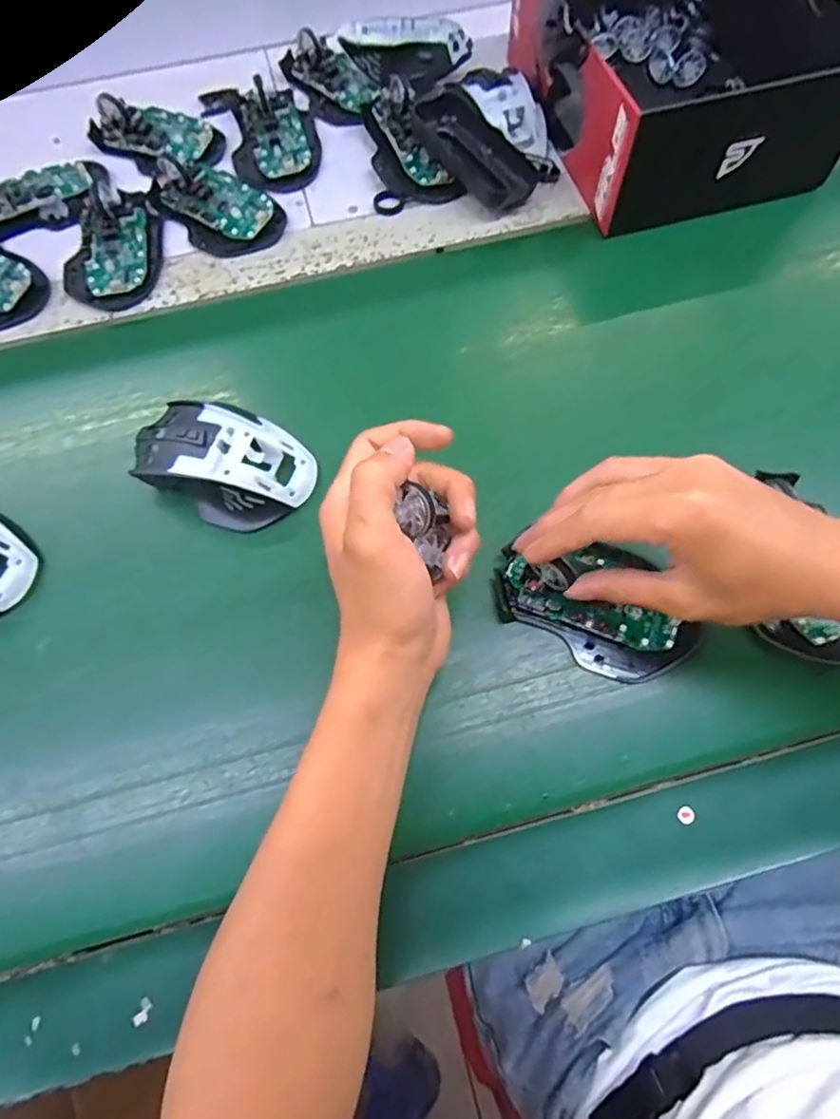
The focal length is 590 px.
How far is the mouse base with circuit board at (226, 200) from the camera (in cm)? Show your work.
Edges: (152, 184), (279, 240)
True size ≈ 11.0 cm
Apparent size = √((279 − 152)² + (240 − 184)²) = 139 px
Depth = focal length × true size / apparent size = 590 × 11.0 / 139 = 46.7 cm
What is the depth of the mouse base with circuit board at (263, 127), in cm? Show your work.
Edges: (253, 76), (310, 183)
True size ≈ 10.3 cm
Apparent size = √((310 − 253)² + (183 − 76)²) = 121 px
Depth = focal length × true size / apparent size = 590 × 10.3 / 121 = 50.2 cm
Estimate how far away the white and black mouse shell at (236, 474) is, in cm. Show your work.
Edges: (156, 421), (297, 510)
True size ≈ 10.5 cm
Apparent size = √((297 − 156)² + (510 − 421)²) = 167 px
Depth = focal length × true size / apparent size = 590 × 10.5 / 167 = 37.1 cm
